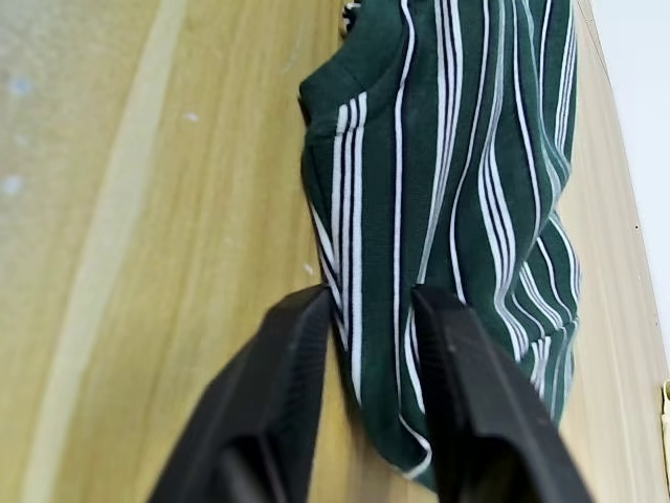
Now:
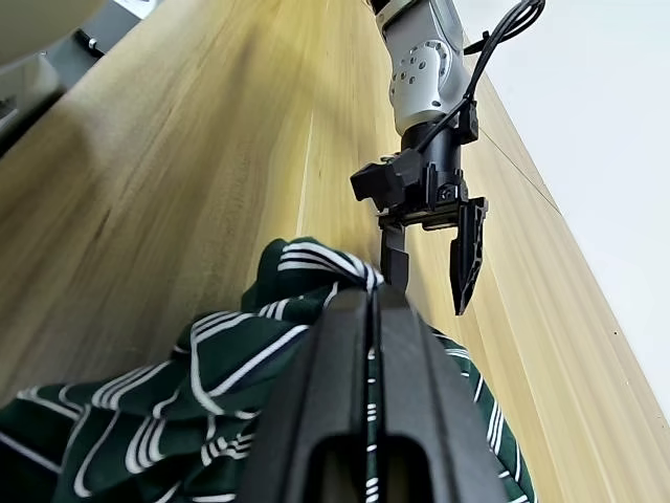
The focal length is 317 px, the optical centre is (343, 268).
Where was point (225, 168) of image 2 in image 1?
out of view
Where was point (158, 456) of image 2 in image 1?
moved
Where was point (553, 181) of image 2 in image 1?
[625, 24]
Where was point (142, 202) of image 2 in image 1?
out of view
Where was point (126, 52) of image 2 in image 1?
out of view
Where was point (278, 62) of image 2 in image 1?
out of view
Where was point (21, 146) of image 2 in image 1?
out of view
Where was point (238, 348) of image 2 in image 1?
moved
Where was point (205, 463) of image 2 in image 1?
moved
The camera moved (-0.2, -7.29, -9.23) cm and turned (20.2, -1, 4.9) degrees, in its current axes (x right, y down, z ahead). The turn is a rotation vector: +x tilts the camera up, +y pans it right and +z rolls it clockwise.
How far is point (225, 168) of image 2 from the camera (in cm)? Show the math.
In image 1: out of view, so can't triangulate
Depth by eye: about 22.3 cm
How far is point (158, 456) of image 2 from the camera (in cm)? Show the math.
In image 1: it moved, so can't triangulate
Depth by eye: about 9.8 cm
